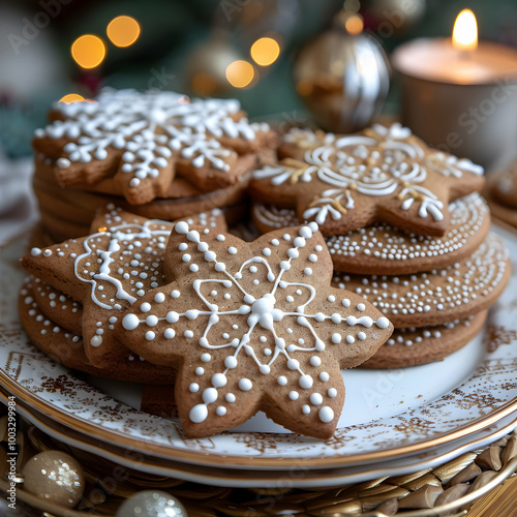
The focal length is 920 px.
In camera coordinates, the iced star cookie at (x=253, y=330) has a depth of 343 millimetres.
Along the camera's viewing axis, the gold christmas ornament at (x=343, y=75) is 496 millimetres out.
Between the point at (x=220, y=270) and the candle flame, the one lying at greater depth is the candle flame.
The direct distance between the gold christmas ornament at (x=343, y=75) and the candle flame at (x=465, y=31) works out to 72 millimetres.
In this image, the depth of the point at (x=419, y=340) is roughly 378 millimetres.
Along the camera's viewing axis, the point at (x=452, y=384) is 373 millimetres out.
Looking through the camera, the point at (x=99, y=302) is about 352 millimetres away.
